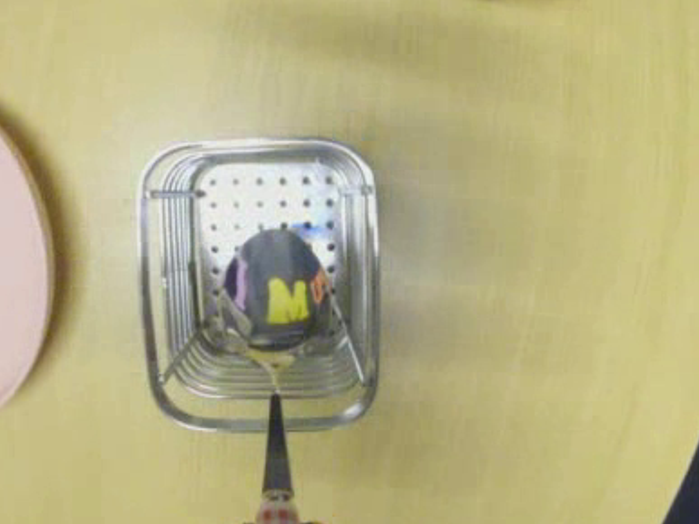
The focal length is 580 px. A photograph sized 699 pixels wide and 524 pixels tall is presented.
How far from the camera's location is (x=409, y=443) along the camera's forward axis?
0.288m

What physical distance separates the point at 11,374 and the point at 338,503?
18.9 centimetres

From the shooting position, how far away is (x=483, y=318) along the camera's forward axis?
0.286m

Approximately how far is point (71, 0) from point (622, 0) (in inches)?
12.05

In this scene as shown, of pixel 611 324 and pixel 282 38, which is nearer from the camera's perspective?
pixel 282 38

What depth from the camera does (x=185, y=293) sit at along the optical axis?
0.243 metres

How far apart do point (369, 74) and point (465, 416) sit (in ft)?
0.666

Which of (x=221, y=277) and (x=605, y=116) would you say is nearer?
(x=221, y=277)

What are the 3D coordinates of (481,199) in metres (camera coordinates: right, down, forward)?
(0.065, -0.035, 0.282)

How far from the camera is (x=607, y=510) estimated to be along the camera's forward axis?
30.6 cm

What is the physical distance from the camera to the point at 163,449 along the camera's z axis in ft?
0.921

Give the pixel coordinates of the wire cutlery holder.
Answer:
(168, 297)

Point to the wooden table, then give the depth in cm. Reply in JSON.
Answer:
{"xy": [492, 217], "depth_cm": 28.3}

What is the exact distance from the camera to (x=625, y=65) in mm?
284

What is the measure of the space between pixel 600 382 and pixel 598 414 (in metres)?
0.022

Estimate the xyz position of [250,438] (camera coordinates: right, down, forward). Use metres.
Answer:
(-0.050, 0.103, 0.282)

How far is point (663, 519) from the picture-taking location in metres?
0.311

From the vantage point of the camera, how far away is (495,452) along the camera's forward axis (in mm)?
294
